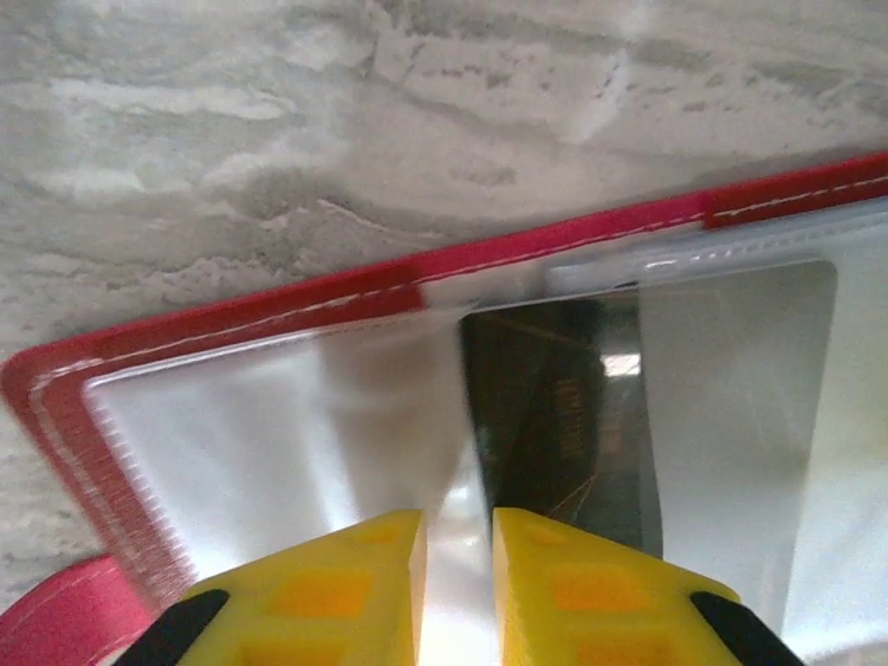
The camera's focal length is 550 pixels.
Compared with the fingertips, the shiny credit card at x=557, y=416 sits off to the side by 1.6 cm right.
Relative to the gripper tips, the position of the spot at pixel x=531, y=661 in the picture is lower.
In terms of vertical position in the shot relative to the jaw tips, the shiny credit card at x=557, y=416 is further up.
